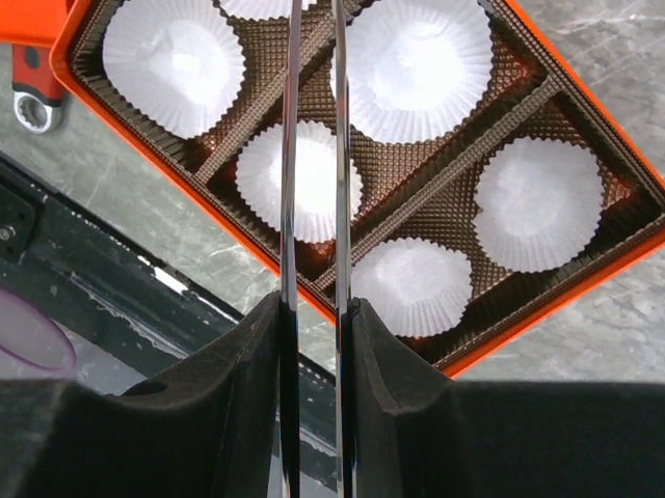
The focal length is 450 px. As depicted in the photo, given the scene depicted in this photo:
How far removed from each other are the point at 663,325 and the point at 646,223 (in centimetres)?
12.0

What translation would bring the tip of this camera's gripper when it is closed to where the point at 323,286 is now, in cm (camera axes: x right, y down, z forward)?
(-0.1, 0.8, 15.5)

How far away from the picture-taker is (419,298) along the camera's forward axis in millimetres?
336

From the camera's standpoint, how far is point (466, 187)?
0.897 ft

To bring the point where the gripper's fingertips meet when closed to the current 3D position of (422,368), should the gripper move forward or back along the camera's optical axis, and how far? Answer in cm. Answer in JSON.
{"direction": "back", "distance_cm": 6.4}

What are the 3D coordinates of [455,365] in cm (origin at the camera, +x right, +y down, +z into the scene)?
(8.4, 7.9, 30.6)

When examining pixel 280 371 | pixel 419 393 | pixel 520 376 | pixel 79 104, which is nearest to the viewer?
pixel 419 393

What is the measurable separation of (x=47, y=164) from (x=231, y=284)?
0.17 meters

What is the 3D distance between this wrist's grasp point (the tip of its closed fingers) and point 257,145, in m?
0.17

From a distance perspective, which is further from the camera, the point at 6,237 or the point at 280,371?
the point at 6,237

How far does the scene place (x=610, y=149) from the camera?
243 millimetres

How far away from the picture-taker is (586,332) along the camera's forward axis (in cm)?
34.0

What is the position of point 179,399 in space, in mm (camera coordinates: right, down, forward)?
(-21, 21, 61)

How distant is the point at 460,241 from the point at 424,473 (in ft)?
0.85

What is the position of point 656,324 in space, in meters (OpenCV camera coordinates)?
(0.238, 0.055, 0.328)

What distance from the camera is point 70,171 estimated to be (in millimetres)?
356

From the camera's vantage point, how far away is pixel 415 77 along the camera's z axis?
27.4 centimetres

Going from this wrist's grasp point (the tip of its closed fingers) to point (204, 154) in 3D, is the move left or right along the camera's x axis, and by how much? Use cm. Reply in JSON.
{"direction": "left", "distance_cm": 8.2}

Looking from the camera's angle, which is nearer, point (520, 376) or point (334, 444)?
point (520, 376)

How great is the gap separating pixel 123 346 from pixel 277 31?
31.6 cm

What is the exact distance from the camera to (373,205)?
1.011 feet

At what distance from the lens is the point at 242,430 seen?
3.17 inches

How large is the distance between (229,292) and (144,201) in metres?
0.10

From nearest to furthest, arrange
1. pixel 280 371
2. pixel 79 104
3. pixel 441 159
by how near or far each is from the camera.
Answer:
pixel 280 371 < pixel 441 159 < pixel 79 104

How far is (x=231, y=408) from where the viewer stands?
0.237ft

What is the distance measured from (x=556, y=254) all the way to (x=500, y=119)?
0.335ft

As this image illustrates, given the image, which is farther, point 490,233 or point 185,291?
point 185,291
